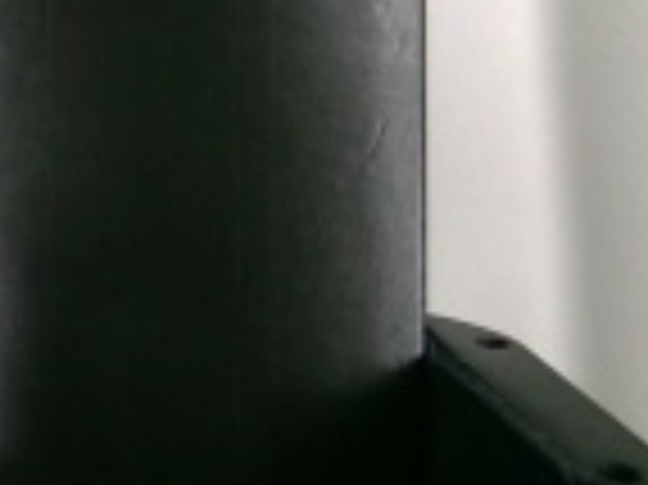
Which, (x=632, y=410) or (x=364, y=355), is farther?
(x=632, y=410)

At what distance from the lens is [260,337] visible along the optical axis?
0.288 ft

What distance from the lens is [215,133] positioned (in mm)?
89

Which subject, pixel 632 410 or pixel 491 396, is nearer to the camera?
pixel 491 396

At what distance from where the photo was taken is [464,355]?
0.09 meters

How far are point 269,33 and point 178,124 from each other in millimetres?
12

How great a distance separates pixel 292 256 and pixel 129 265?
0.048ft

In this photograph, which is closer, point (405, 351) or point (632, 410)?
point (405, 351)

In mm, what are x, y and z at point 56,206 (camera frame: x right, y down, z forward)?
(-23, -3, 85)

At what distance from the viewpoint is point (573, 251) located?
0.17m

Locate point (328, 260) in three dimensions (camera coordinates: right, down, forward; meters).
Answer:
(0.000, 0.002, 0.091)

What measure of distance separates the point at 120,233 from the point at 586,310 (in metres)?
0.11

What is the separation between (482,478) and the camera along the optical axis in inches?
3.26

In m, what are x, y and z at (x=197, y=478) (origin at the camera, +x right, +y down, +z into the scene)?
(-0.011, 0.020, 0.084)

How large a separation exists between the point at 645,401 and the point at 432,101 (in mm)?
62

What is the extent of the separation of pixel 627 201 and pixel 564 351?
1.04 inches

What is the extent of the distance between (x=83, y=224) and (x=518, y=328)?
10.2cm

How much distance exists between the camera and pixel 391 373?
92mm

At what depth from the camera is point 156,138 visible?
8.7 centimetres

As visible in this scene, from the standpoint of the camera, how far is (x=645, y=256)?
7.05 inches

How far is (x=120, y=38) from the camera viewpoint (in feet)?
0.29
